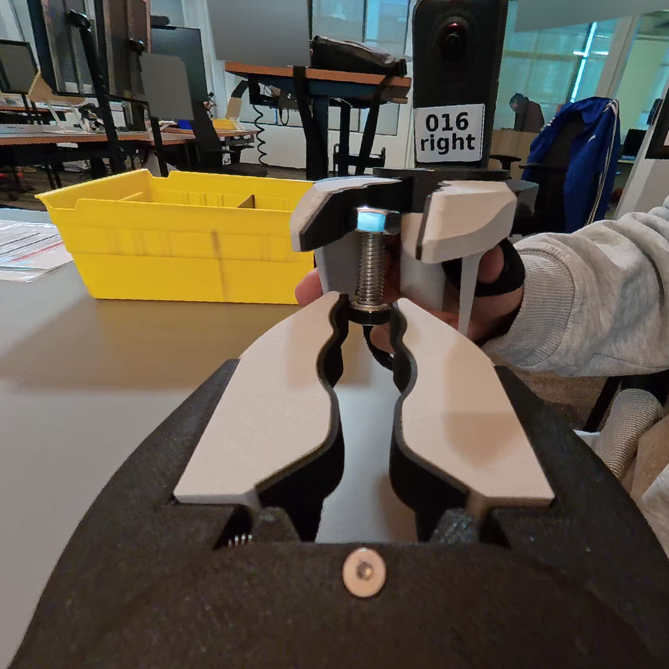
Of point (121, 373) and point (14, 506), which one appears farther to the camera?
point (121, 373)

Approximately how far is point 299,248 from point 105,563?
0.263 ft

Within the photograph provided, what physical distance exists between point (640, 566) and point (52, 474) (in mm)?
261

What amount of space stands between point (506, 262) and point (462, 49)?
112mm

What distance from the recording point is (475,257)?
117 mm

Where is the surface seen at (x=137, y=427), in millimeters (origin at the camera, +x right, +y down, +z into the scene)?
(-124, 58, 247)

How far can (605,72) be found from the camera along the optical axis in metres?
2.907

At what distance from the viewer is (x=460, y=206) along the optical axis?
101 millimetres

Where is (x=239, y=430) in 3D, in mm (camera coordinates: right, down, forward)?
(-19, 20, 79)

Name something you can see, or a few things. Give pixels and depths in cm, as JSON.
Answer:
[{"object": "yellow divided bin", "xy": [173, 250], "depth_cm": 36.2}, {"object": "nut", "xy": [369, 308], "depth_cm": 13.0}, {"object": "silver hex bolt", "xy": [370, 264], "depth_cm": 12.5}, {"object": "grey sleeve", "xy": [616, 292], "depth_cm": 24.7}, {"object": "grey table", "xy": [80, 385], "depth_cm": 28.2}]

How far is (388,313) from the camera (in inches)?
5.18

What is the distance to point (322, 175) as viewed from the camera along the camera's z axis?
64.88 inches

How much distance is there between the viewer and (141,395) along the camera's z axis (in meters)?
0.274

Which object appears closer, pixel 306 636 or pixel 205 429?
pixel 306 636

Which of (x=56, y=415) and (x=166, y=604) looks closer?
(x=166, y=604)

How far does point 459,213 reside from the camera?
0.326ft

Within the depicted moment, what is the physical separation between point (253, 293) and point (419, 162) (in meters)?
0.230

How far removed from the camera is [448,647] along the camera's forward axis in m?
0.043
